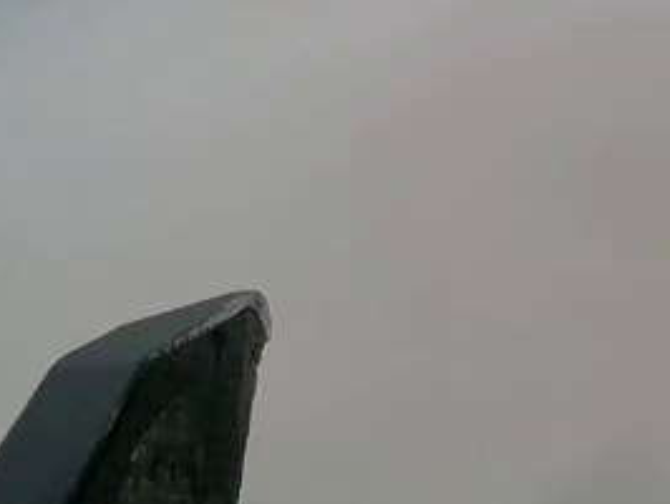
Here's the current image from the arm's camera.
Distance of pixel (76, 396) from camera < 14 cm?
Yes.
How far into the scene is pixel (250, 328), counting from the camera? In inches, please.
3.8 in.
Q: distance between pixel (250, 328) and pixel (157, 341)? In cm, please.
1.8 cm.
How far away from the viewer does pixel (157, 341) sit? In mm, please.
80 mm.
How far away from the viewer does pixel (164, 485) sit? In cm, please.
7.7 cm.
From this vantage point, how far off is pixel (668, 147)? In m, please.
0.262 m.
